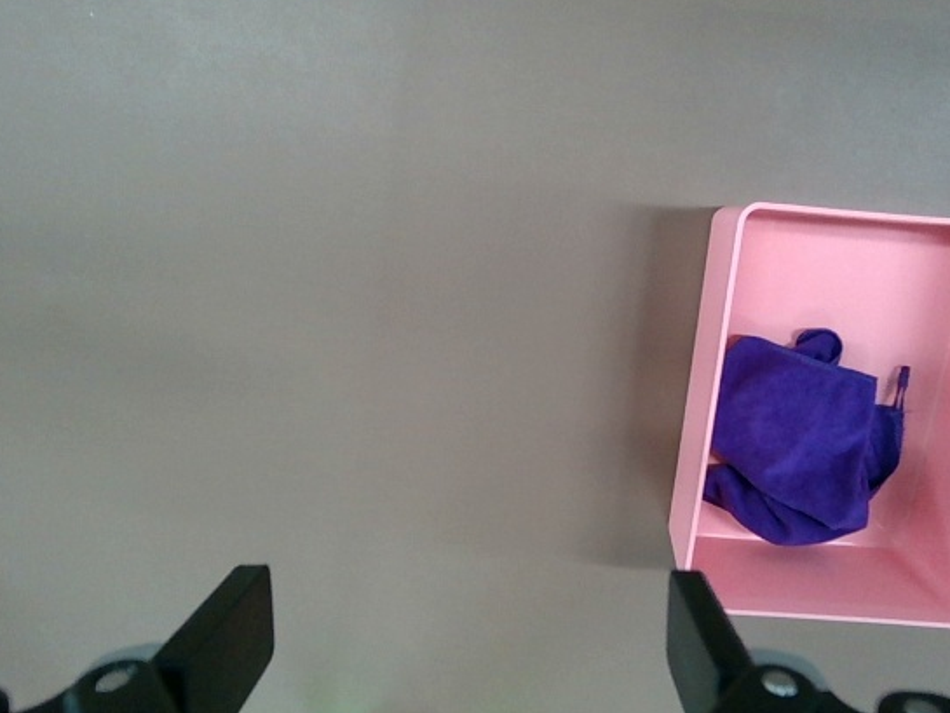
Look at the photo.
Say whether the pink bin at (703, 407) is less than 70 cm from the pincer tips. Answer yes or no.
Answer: Yes
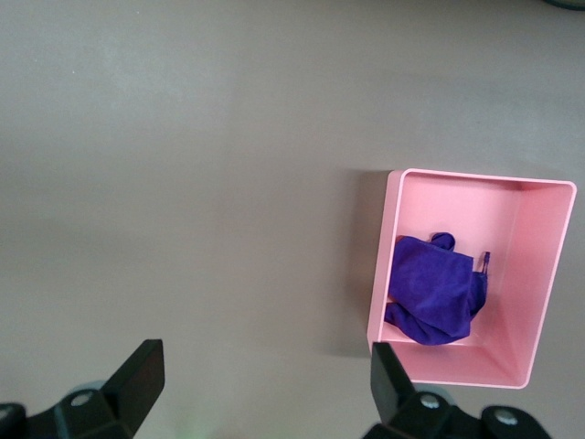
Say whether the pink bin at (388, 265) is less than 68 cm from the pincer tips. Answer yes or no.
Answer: Yes
